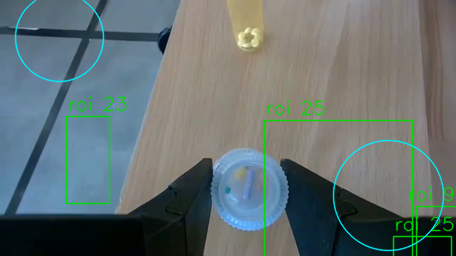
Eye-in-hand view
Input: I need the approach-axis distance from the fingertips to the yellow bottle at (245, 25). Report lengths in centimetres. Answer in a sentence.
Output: In the pointing direction, the distance still to close between the jaws and the yellow bottle at (245, 25) is 7.6 centimetres.
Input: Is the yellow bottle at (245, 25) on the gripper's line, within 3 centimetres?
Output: no
